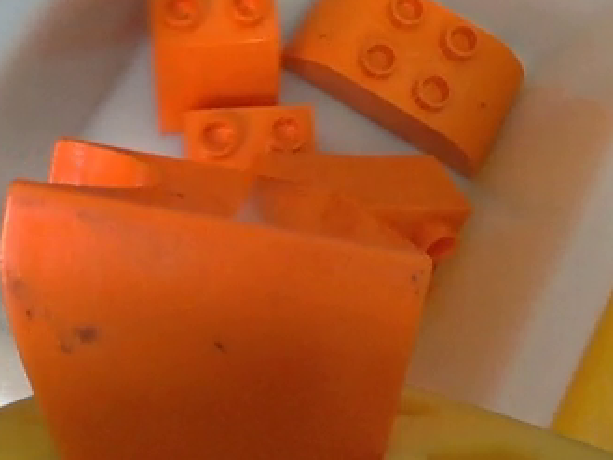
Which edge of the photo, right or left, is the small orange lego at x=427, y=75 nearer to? right
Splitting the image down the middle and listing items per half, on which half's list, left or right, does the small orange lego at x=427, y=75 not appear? left
